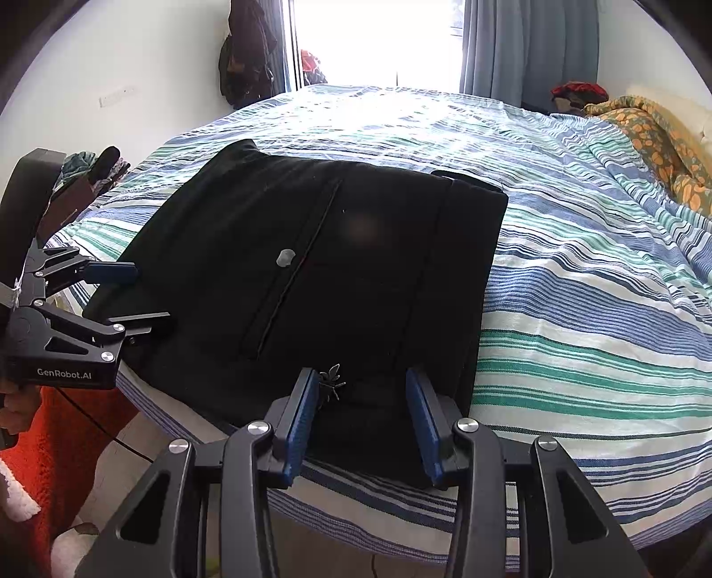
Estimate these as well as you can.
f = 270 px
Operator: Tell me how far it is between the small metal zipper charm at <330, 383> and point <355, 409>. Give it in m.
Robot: approx 0.016 m
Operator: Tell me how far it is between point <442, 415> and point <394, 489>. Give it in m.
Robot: approx 0.049 m
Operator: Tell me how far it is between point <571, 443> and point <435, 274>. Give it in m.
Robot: approx 0.119 m
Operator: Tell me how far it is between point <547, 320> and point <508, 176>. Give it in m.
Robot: approx 0.309 m
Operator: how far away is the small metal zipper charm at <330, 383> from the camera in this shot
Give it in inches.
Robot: 4.7 in, roughly.
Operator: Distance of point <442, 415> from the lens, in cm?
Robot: The camera is 8.2 cm from point <442, 415>.
